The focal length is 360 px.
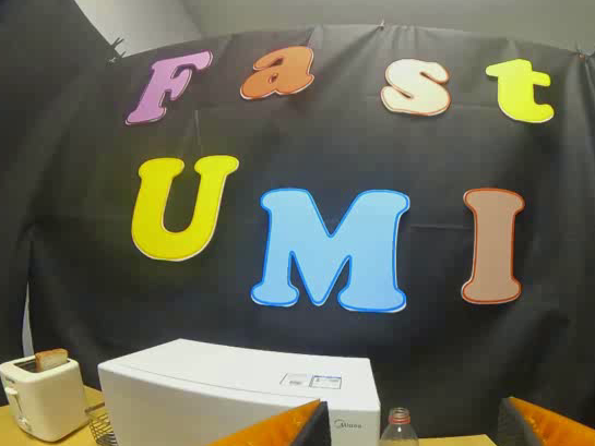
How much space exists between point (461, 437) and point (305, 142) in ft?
2.91

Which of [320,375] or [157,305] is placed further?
[157,305]

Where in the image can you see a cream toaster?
[43,396]

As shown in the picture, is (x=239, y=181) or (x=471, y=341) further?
(x=239, y=181)

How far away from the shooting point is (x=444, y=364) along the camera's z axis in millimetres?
669

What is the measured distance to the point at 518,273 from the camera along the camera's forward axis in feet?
2.23

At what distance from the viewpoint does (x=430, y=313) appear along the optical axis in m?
0.71

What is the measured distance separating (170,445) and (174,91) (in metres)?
1.13

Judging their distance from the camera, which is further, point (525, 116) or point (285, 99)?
point (285, 99)

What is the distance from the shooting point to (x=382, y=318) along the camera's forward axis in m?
0.73

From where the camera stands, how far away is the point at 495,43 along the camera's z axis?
878mm

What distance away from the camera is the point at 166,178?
3.203ft

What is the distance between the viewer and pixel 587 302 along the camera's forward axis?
57.8 cm

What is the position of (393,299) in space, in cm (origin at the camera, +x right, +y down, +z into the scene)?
(20.2, 18.8, 73.2)

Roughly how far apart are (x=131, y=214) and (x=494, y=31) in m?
1.31

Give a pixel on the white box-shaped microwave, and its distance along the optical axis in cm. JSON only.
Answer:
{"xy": [236, 404], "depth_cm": 36.4}

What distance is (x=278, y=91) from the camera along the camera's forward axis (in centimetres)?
99.0

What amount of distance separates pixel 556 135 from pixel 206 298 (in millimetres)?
1004

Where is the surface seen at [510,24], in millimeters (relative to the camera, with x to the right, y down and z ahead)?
(648, -854, 924)
